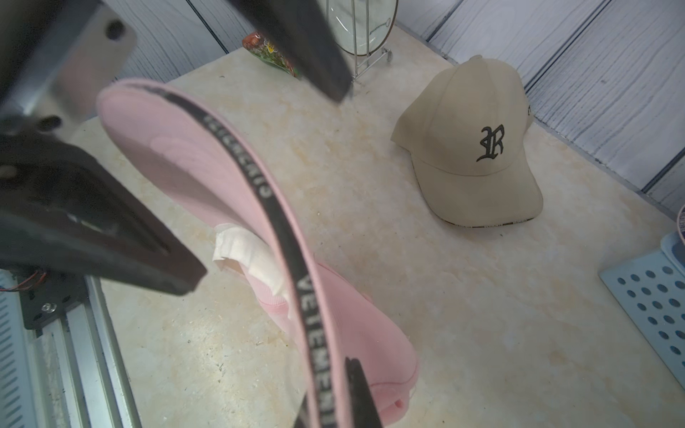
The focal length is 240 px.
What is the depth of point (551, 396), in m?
0.258
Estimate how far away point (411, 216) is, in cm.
34.8
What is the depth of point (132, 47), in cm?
8.6
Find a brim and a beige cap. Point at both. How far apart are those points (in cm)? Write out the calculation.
Brim: at (500, 198), depth ≈ 33.1 cm
Beige cap: at (462, 127), depth ≈ 31.2 cm
Offset in the image plane ≈ 10.5 cm
Depth offset = 33.1 - 31.2 = 1.9 cm
Total distance = √(offset in the image plane² + depth offset²) = √(10.5² + 1.9²) = 10.7 cm
